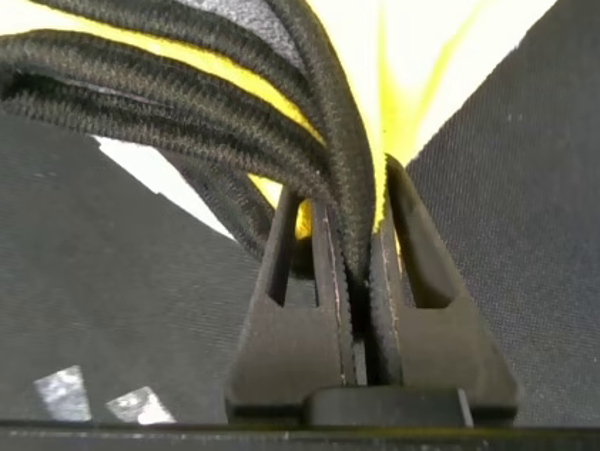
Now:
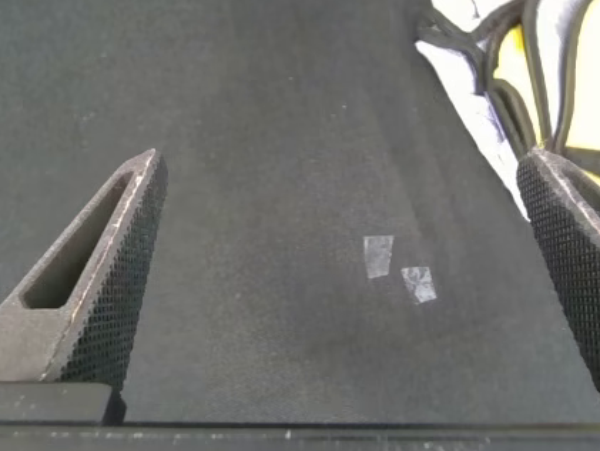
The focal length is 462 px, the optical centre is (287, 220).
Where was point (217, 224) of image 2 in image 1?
out of view
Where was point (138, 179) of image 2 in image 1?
moved
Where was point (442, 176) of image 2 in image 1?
[86, 229]
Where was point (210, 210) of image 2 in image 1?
out of view
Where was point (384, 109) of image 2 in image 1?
out of view
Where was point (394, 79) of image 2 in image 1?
out of view
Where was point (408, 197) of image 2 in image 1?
[41, 288]
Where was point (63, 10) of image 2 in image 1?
out of view
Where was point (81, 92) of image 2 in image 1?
out of view
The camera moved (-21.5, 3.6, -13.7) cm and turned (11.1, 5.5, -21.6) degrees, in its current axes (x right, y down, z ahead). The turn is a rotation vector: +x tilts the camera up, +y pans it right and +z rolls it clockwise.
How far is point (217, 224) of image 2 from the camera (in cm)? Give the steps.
Match in image 1: out of view, so can't triangulate
Estimated depth: about 29.6 cm
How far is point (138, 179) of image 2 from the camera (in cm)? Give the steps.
Match in image 1: it moved, so can't triangulate
Estimated depth: about 11.4 cm
